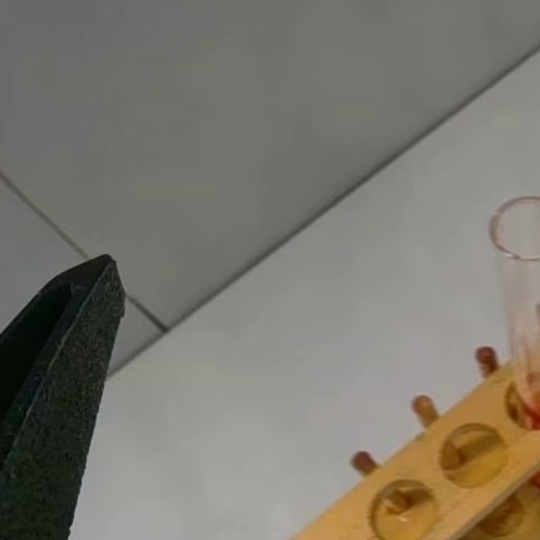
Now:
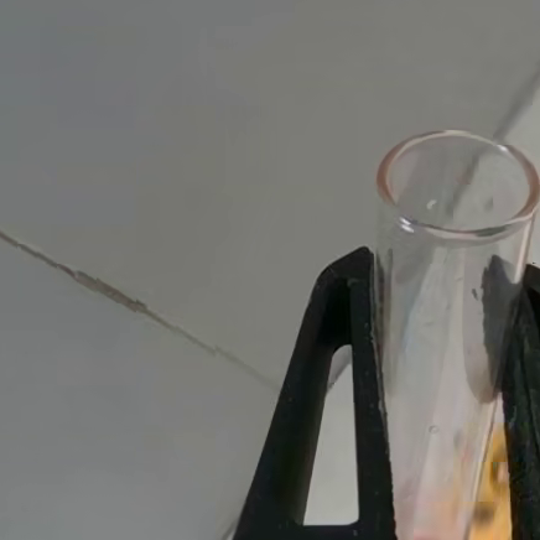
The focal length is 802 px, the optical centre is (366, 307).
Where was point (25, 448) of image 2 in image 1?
out of view
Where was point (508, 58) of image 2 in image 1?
[513, 14]
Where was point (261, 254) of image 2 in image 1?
[156, 135]
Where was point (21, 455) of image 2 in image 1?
out of view
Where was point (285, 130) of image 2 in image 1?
out of view
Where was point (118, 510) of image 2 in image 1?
out of view
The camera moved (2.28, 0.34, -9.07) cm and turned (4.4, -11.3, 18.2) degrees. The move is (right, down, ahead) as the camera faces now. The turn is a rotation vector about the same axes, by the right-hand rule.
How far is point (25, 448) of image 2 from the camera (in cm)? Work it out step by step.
Match in image 1: out of view, so can't triangulate
Depth by eye ≈ 43.1 cm
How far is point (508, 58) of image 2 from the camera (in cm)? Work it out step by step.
Match in image 1: (513, 14)
Lens distortion: small
With the camera's turn undone = (513, 14) rotated by (-4.4, 11.3, -18.2) degrees = (582, 13)
Disparity in x = 582 − 508 = 74 px
Pixels from centre = 582 − 366 = 216 px
Depth = (focal length × move right − pixels from centre × move ahead) ÷ disparity = (802 × 2.28 − 216 × (-9.07)) ÷ 74 = (1828.56 − (-1959.12)) ÷ 74 = 3787.68 ÷ 74 = 51.2 cm
